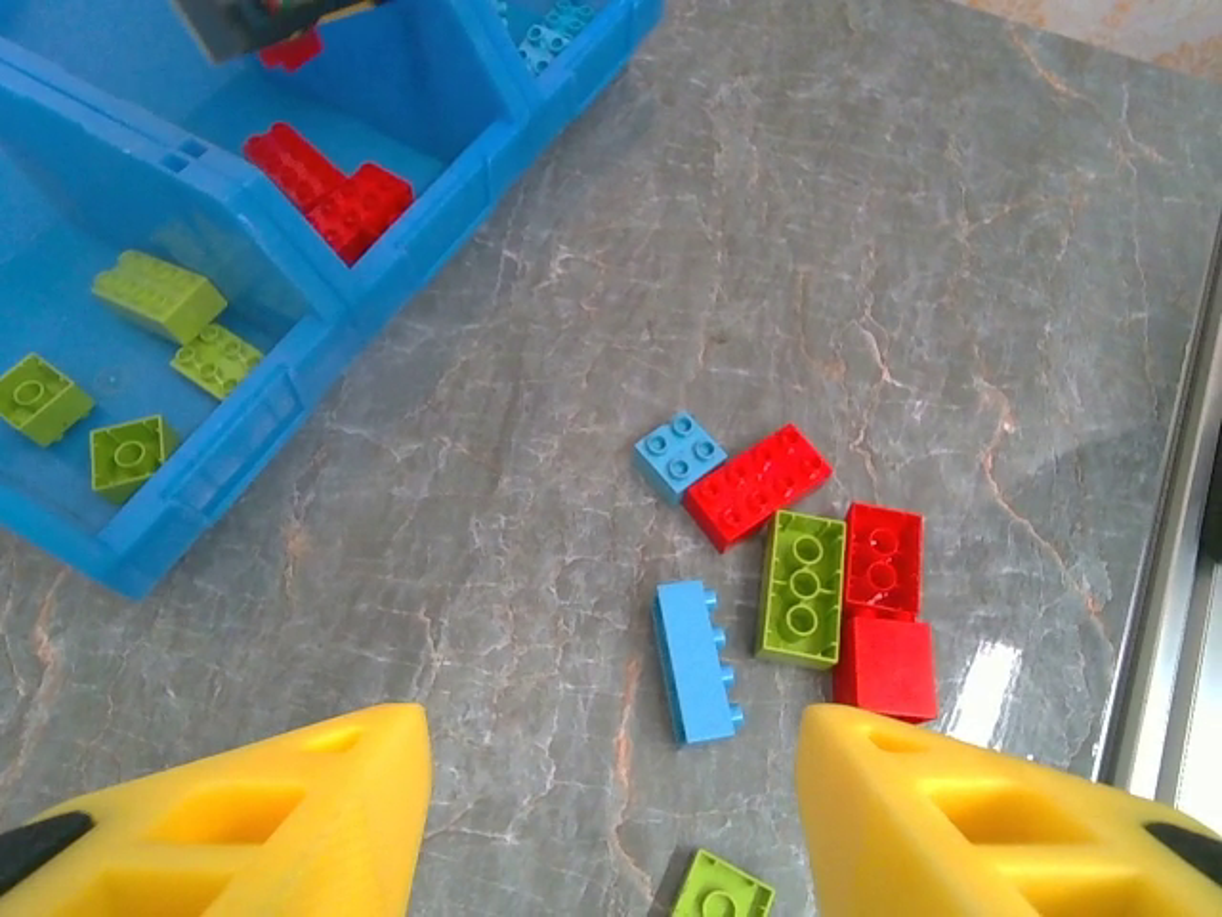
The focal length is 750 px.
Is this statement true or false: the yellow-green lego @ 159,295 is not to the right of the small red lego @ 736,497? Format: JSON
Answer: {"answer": "true"}
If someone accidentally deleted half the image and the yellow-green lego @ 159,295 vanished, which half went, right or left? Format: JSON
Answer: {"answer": "left"}
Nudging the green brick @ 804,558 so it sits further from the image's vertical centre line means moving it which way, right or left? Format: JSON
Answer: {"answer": "right"}
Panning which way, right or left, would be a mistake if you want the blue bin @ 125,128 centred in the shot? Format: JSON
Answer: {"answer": "right"}
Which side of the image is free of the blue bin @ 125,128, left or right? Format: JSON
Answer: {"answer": "right"}
